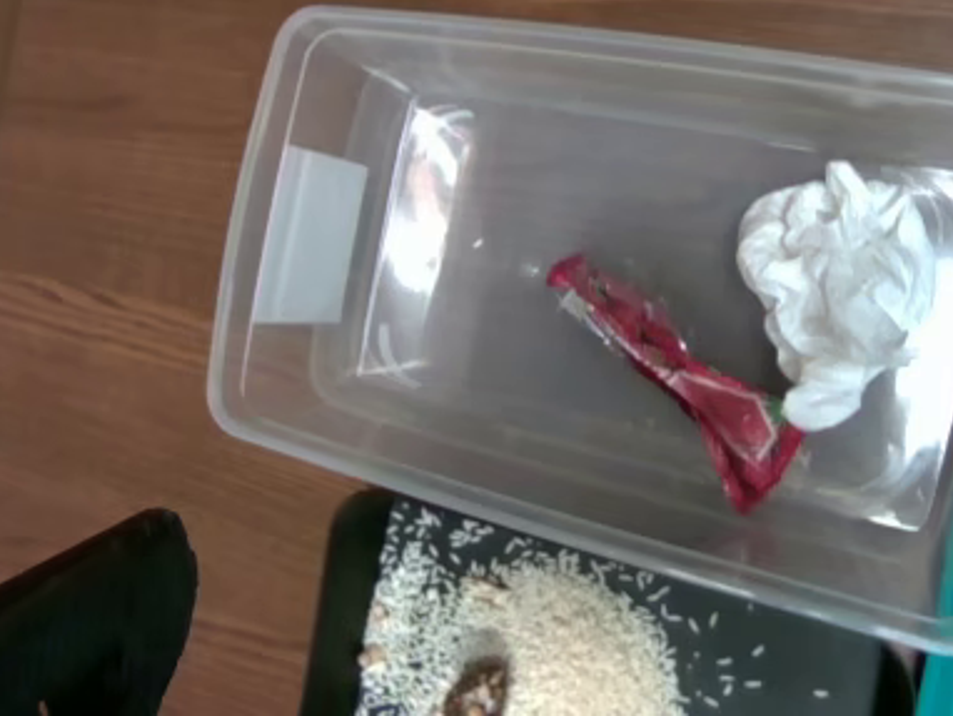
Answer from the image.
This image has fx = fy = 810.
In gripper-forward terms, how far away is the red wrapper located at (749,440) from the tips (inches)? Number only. 8.4
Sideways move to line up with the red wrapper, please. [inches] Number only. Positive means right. +2.8
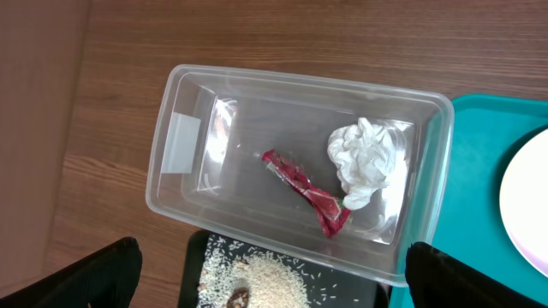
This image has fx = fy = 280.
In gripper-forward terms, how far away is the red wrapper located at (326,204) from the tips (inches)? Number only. 8.5
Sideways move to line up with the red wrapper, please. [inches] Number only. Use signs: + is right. +2.6
